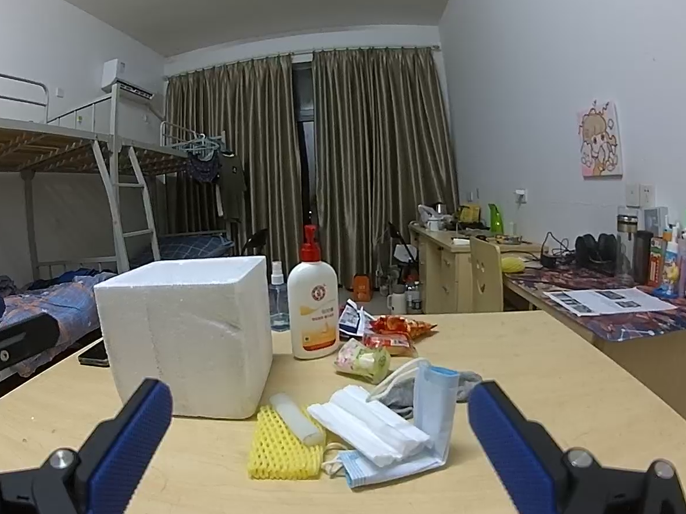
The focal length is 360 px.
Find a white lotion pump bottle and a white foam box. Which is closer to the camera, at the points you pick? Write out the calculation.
White lotion pump bottle: pixel (310, 286), depth ~ 50.7 cm
White foam box: pixel (190, 325), depth ~ 34.7 cm
Comparison: 34.7 < 50.7
Closer to the camera: white foam box
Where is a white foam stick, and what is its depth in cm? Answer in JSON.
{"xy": [310, 435], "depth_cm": 30.7}
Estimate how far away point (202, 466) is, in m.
0.29
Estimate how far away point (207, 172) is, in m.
2.92
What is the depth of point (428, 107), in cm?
340.5
